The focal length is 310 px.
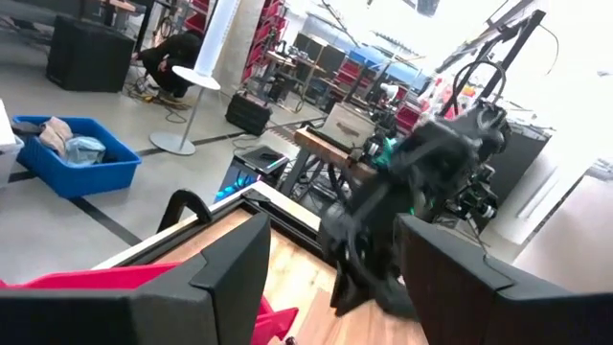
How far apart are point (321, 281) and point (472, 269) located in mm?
591

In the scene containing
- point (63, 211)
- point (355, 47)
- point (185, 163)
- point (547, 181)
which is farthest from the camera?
point (355, 47)

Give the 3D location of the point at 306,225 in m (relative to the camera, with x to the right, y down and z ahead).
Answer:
(-0.006, 0.124, 0.761)

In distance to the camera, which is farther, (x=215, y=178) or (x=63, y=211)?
(x=215, y=178)

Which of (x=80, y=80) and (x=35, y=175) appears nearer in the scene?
(x=35, y=175)

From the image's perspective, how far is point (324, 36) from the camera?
477.4cm

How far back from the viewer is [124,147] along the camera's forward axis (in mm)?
1930

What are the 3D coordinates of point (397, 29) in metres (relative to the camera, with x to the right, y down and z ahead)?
(1.289, -2.122, 4.490)

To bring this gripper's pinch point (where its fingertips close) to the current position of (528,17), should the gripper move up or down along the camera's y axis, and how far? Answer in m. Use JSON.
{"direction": "up", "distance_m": 0.781}

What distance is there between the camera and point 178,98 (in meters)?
3.58

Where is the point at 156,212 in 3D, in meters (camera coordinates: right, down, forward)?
(-0.910, 0.223, 1.850)

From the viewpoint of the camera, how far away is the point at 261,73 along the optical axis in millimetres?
5005

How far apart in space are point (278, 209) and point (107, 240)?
1.21 m

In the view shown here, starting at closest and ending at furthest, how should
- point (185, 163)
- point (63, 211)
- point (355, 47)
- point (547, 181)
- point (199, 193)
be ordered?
point (63, 211) < point (199, 193) < point (185, 163) < point (547, 181) < point (355, 47)

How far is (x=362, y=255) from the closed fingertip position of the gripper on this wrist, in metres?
0.24

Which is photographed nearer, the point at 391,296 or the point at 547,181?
the point at 391,296

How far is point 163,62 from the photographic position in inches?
132.10

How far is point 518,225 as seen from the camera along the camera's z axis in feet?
12.80

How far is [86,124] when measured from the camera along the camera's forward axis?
1.99 m

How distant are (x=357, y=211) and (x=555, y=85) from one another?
464.4 cm

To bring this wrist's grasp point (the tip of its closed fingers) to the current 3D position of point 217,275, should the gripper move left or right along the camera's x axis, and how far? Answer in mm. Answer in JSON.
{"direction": "left", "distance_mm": 29}

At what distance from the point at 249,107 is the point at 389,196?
3519 mm

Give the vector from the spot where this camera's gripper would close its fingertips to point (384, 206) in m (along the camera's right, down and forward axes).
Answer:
(0.064, 0.012, 0.193)

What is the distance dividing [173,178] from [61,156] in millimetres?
711

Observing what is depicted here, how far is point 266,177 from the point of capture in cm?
184.4

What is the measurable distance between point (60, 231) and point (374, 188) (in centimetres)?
167.8

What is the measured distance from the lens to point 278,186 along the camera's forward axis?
2.00 m
